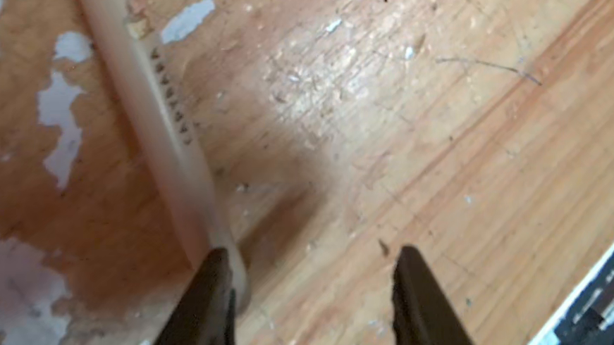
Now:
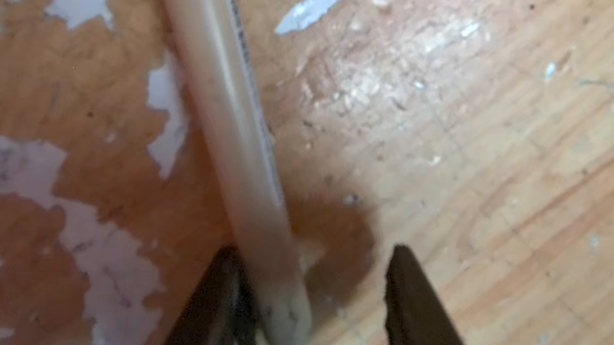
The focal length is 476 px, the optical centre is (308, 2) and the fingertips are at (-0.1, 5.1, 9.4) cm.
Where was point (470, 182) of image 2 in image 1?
[350, 159]
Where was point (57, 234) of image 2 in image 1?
out of view
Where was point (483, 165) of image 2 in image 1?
[360, 142]
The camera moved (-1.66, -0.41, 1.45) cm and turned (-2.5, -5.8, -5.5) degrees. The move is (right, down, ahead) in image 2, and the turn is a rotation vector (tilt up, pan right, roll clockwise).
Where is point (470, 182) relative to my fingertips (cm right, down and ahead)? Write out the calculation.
Same point in image 1: (350, 159)
Lens distortion: small
Corrected for the turn = (350, 159) rotated by (2.5, 5.8, 5.5) degrees = (384, 144)
Parallax in x = 384 - 470 = -86 px
Pixels from centre = 384 - 308 = 76 px
Depth = (focal length * move right - pixels from centre * move ahead) / parallax = (476 * (-1.66) - 76 * 1.45) / (-86) = (-790.16 - 110.2) / (-86) = -900.36 / (-86) = 10.5 cm
Right of the camera: about 3.6 cm
Down from the camera: about 3.7 cm
From the fingertips = (right, down, depth) - fingertips = (3.6, 3.7, 10.5) - (-0.1, 5.1, 9.4) = (3.7, -1.4, 1.1) cm
Would the fingertips close on that exact spot? no
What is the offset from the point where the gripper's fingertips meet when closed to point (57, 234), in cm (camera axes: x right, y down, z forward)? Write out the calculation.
Same point in image 1: out of view, so can't triangulate
Depth: about 8.9 cm
Right of the camera: about -4.7 cm
Down from the camera: about 4.1 cm
From the fingertips = (right, down, depth) - fingertips = (-4.7, 4.1, 8.9) - (-0.1, 5.1, 9.4) = (-4.6, -1.0, -0.5) cm
Would the fingertips close on that exact spot? maybe
